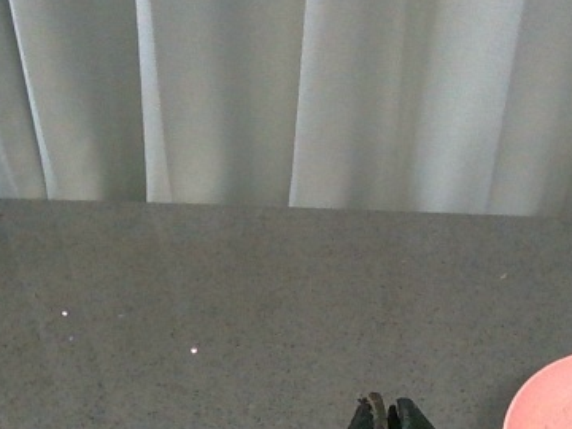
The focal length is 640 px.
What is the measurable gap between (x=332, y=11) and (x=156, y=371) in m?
0.342

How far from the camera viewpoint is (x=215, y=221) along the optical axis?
2.185 feet

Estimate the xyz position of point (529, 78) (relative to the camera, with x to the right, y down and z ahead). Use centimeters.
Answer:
(22.7, -12.6, 59.2)

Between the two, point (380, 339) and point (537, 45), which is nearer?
point (380, 339)

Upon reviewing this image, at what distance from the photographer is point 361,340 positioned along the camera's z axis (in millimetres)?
477

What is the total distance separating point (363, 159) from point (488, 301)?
0.211 metres

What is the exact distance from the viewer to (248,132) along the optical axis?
0.669 meters

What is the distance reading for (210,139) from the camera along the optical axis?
0.665 metres

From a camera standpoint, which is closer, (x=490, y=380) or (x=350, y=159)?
(x=490, y=380)

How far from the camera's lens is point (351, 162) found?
26.07 inches

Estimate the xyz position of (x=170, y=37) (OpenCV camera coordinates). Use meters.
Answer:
(-0.103, -0.158, 0.599)

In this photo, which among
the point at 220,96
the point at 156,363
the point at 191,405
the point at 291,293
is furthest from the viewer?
the point at 220,96

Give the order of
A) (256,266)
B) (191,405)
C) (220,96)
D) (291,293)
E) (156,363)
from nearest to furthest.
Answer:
1. (191,405)
2. (156,363)
3. (291,293)
4. (256,266)
5. (220,96)

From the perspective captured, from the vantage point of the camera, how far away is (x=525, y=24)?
0.566 metres

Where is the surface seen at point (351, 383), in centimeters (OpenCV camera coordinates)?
(4.6, 11.9, 43.4)

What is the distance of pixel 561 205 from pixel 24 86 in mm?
566

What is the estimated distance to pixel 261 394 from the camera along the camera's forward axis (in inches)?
16.83

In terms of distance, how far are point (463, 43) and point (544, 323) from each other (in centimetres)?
26.5

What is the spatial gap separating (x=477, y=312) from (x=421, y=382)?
4.08 inches

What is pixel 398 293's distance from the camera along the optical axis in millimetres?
535

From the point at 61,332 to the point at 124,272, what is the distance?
0.094 meters

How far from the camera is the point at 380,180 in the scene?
0.676m

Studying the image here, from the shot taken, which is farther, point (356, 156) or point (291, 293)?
point (356, 156)
